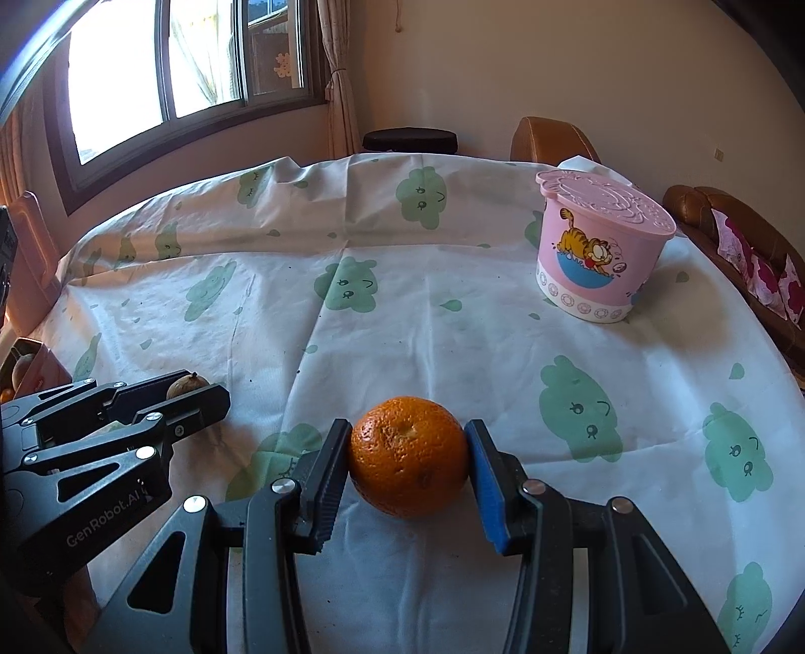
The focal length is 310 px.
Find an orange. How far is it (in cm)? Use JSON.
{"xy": [409, 457], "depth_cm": 9.4}
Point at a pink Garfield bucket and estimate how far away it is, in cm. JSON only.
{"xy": [605, 235], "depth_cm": 14.1}
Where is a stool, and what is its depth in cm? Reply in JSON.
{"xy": [401, 139], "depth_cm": 154.4}
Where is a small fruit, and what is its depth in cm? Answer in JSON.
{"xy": [191, 382], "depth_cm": 12.7}
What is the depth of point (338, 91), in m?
1.53
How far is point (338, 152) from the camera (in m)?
1.86
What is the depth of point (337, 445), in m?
0.10
